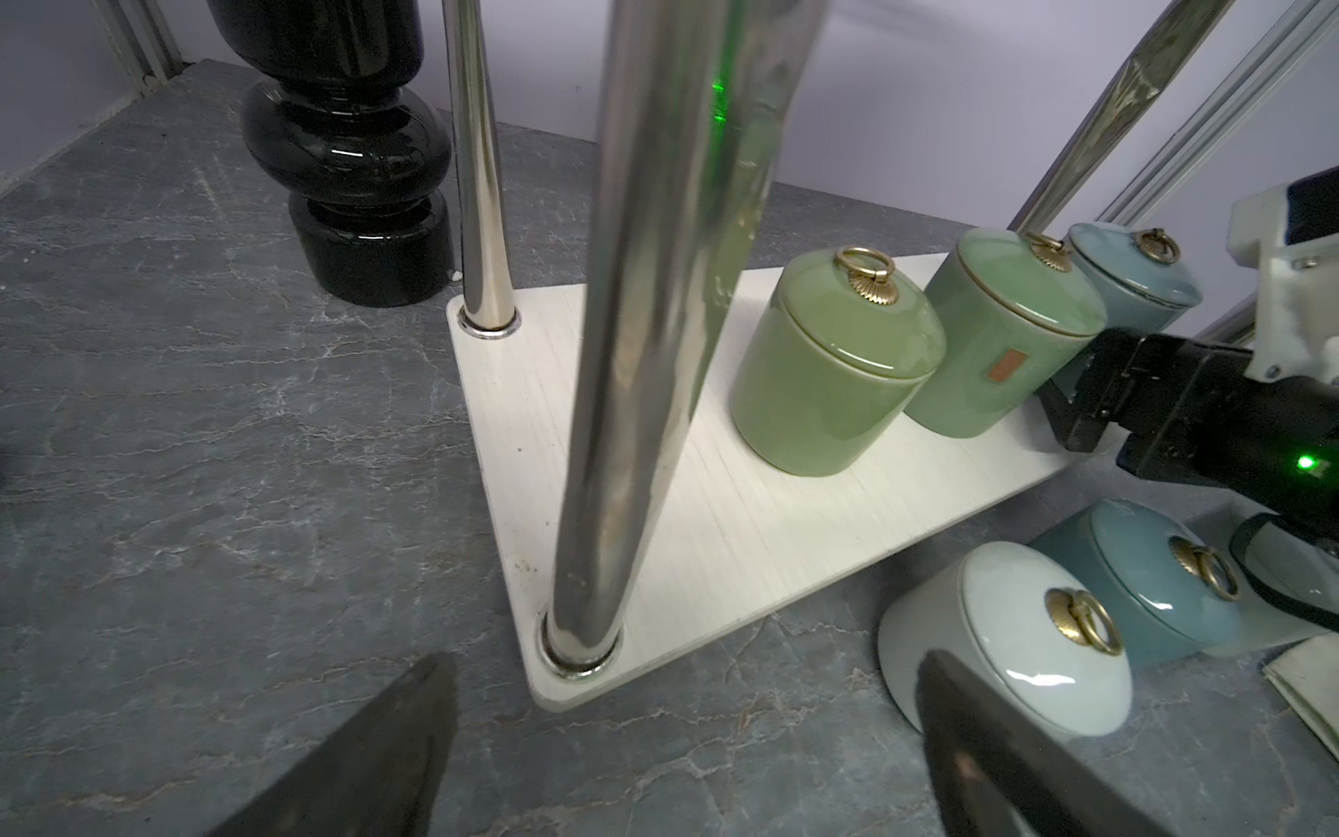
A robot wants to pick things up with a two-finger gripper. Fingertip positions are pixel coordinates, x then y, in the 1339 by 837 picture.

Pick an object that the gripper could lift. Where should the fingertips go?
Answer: [[751, 302], [939, 385]]

